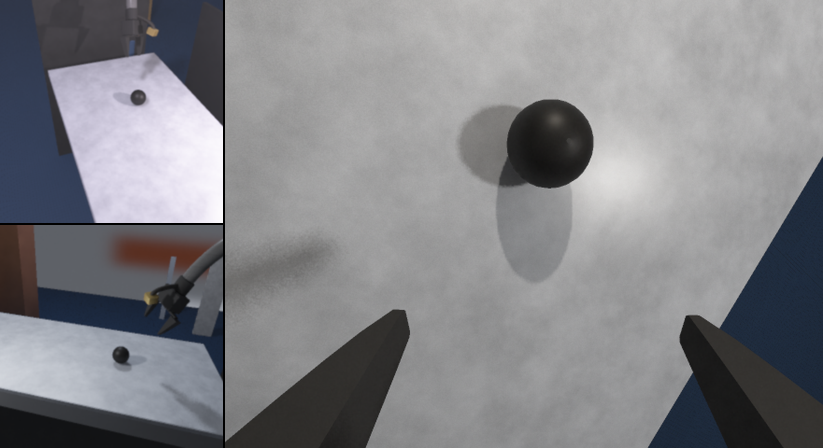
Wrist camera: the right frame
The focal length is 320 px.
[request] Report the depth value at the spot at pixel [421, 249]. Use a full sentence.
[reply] The spot at pixel [421, 249] lies at roughly 0.258 meters from the camera.
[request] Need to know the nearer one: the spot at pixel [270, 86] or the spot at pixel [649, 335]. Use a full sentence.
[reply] Of the spot at pixel [270, 86] and the spot at pixel [649, 335], the lower depth value goes to the spot at pixel [270, 86].
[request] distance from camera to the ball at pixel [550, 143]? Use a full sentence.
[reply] The ball at pixel [550, 143] has a depth from the camera of 0.212 meters.
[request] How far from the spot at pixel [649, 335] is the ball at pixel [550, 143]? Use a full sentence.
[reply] Measured in 3D, the distance from the ball at pixel [550, 143] to the spot at pixel [649, 335] is 0.254 meters.
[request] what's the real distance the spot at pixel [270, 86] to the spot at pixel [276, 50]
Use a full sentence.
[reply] The distance of the spot at pixel [270, 86] from the spot at pixel [276, 50] is about 0.024 meters.
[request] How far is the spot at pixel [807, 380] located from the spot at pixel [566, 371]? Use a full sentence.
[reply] As the crow flies, the spot at pixel [807, 380] to the spot at pixel [566, 371] is 2.295 meters.
